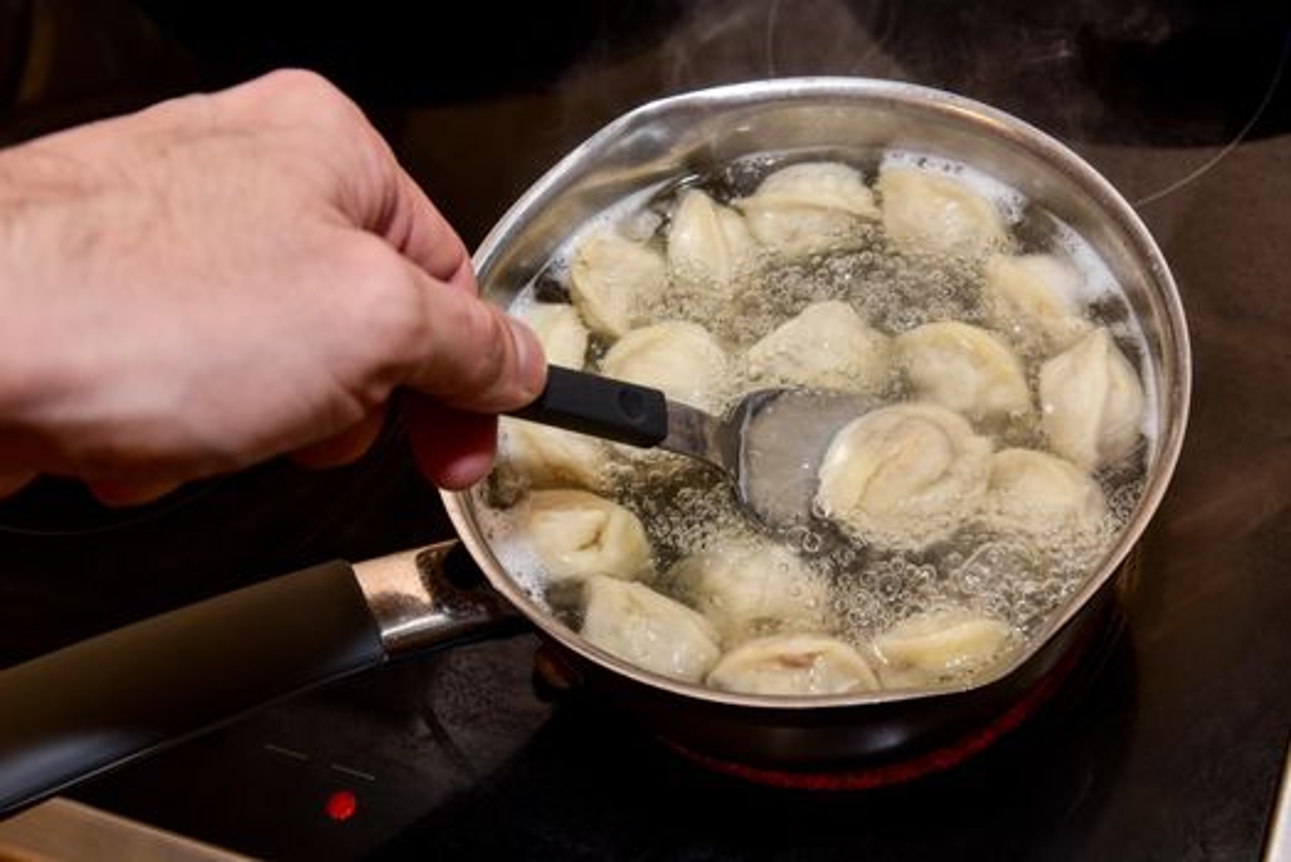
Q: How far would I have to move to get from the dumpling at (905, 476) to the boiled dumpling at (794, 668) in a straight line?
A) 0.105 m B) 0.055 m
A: B
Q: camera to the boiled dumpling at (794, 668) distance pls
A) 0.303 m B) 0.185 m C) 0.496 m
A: C
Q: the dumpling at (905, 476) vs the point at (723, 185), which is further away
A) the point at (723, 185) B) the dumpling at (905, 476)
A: A
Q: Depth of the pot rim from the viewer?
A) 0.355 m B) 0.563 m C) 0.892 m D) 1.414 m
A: B
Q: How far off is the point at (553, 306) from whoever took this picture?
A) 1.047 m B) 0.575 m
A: B
